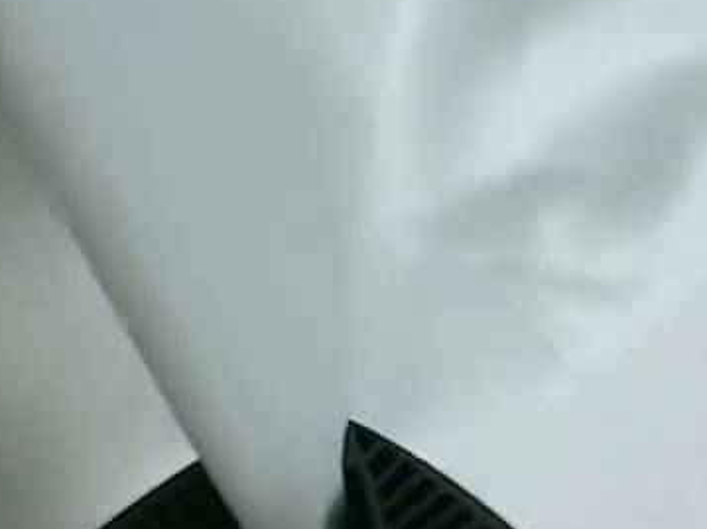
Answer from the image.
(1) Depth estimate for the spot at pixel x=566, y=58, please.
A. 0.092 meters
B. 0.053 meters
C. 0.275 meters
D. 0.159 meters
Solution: D
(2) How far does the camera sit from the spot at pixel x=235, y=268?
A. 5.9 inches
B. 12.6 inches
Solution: A
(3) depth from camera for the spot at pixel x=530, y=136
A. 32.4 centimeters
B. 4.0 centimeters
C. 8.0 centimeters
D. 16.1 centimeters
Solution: D
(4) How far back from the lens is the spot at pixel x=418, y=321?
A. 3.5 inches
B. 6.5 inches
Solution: B
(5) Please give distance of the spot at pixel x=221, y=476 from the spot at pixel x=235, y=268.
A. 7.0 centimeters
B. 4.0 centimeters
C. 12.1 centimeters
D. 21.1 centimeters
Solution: B
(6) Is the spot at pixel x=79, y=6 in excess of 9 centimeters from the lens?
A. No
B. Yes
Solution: B
